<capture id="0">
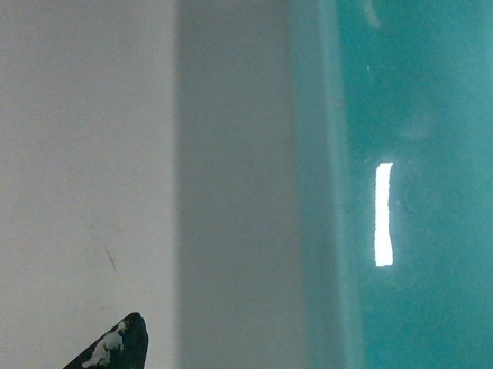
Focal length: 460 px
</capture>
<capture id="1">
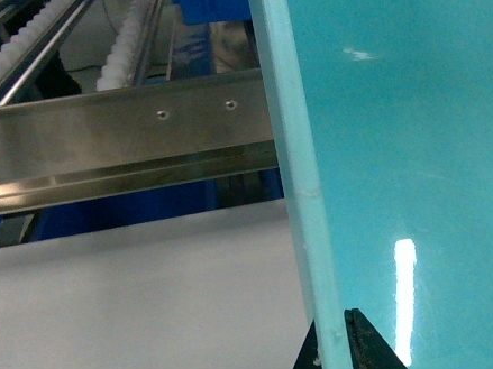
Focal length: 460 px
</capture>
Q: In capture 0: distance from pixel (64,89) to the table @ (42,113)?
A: 0.013 metres
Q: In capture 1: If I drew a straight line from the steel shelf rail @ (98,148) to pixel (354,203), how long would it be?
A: 0.314 metres
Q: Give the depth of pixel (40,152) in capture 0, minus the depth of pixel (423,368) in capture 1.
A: 0.032 metres
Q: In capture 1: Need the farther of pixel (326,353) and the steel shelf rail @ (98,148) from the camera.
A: the steel shelf rail @ (98,148)
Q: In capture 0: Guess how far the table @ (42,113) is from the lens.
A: 0.183 metres
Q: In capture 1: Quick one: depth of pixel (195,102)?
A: 0.422 metres
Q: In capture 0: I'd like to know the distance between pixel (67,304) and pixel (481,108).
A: 0.181 metres
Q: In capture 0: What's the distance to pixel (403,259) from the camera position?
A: 0.166 metres
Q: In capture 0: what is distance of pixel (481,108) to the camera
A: 0.188 metres
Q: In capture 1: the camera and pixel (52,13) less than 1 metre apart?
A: yes
